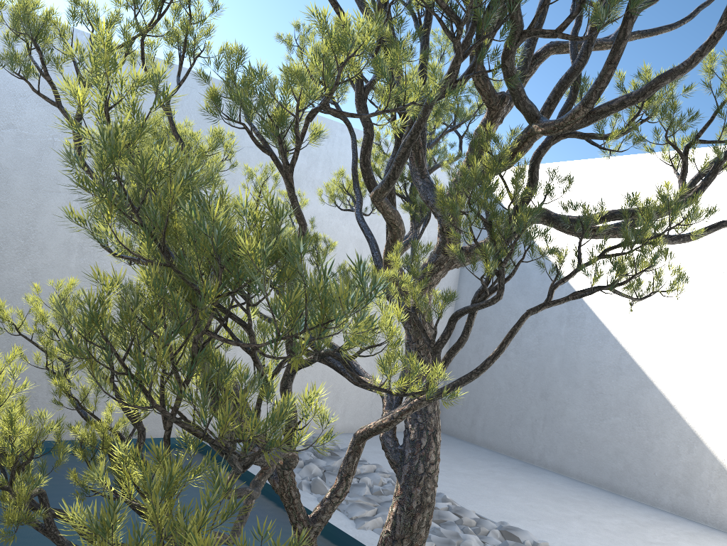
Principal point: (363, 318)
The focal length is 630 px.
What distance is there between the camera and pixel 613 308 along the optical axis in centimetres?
521

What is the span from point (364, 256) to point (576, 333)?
200 centimetres

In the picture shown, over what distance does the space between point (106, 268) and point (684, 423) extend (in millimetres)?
4350

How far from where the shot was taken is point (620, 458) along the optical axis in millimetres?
5041

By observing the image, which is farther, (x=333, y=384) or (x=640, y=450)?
(x=333, y=384)

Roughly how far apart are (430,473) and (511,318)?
394 cm

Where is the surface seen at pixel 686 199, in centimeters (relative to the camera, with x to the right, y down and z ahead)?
(92, -34, 179)

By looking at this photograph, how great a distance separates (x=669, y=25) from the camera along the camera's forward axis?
6.99ft

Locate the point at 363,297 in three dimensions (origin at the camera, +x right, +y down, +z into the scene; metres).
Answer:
(0.00, -0.02, 0.69)

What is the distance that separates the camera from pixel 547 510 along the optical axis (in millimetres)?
4303

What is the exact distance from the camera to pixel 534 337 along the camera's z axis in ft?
19.0

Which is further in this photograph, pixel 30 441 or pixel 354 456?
pixel 354 456

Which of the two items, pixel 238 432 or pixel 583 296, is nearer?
pixel 238 432

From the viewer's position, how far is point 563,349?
554cm

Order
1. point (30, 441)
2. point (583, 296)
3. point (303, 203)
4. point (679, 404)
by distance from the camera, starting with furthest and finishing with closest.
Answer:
point (679, 404) → point (303, 203) → point (583, 296) → point (30, 441)

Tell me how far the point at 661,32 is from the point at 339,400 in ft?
13.9

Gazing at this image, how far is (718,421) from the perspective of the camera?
450 cm

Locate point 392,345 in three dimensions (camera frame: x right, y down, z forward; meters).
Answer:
(0.06, 0.06, 1.33)

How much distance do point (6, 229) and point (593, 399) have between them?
4565mm

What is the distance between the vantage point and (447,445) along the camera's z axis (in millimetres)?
5975

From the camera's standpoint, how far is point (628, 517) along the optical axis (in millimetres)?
4426

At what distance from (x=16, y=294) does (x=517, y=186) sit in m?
3.58

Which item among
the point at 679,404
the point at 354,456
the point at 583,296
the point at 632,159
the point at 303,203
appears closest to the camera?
the point at 583,296
